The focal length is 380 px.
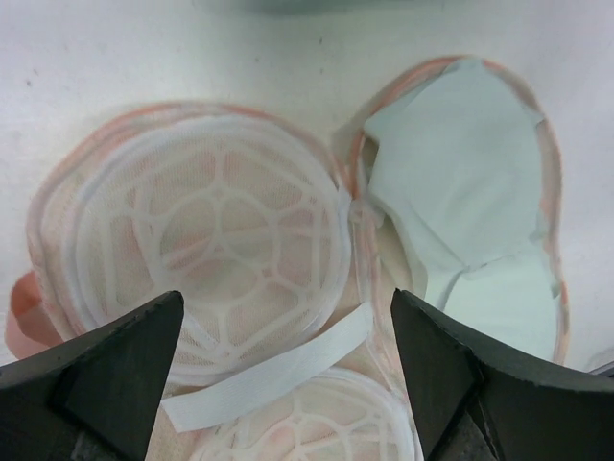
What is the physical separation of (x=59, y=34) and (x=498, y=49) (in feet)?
0.956

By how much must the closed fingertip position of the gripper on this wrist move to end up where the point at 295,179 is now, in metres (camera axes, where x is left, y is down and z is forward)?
(0.002, -0.055, 0.065)

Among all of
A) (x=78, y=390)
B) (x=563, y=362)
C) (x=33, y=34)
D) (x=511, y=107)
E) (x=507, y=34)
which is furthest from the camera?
(x=563, y=362)

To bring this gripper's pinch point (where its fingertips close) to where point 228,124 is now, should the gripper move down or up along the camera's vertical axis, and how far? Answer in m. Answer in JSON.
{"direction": "up", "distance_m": 0.081}

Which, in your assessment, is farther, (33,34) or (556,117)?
(556,117)

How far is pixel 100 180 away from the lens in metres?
0.191

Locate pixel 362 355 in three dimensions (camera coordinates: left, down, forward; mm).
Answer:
(-32, 79, 242)

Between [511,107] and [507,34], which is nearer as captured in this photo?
[511,107]

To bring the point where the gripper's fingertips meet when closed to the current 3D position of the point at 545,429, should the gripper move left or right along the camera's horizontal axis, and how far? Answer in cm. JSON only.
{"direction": "right", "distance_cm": 4.4}

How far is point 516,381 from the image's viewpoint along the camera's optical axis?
0.064m

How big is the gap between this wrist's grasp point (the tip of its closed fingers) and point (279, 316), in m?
0.096

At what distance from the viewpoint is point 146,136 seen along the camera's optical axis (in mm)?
181

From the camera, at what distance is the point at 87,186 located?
191 mm

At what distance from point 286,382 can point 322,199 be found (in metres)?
0.111

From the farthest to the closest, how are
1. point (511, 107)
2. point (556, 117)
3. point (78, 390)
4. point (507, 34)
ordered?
point (556, 117) > point (507, 34) > point (511, 107) > point (78, 390)

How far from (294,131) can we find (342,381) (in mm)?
161

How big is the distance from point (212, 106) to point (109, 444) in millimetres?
174

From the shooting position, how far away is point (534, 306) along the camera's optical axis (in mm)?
303

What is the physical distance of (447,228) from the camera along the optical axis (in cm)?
24.9

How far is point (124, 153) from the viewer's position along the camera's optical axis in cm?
18.3

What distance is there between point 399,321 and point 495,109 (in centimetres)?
18.5

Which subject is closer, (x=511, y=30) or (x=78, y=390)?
(x=78, y=390)

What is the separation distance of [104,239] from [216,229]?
60 millimetres

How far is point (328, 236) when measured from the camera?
0.225 meters

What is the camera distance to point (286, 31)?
226mm

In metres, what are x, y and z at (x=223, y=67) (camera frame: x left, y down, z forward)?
(0.052, -0.096, 0.215)

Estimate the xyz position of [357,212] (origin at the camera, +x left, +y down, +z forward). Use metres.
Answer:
(-0.027, -0.013, 0.227)
